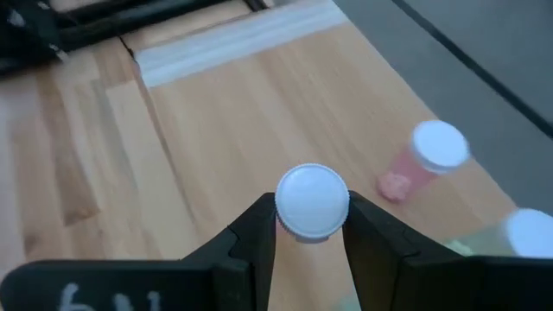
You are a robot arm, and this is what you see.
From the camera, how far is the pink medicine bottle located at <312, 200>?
9.5 cm

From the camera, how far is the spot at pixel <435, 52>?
162.1 cm

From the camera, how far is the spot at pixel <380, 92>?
22.8 cm

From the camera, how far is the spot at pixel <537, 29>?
173.7 cm

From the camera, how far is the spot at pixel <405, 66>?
156.1 cm

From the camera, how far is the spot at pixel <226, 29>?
25.7 cm

